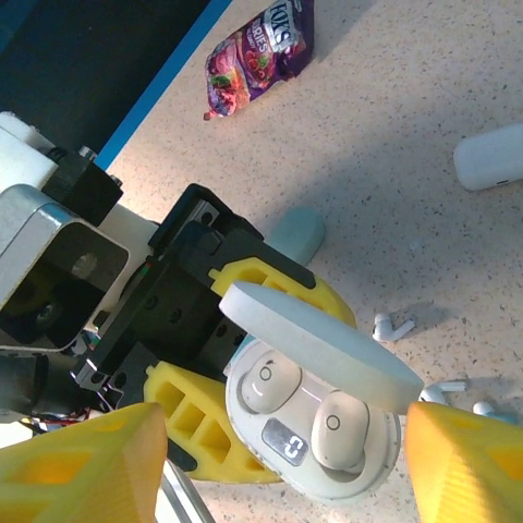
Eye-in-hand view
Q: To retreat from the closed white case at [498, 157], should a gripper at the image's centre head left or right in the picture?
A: left
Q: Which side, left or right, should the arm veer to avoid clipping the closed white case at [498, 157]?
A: left
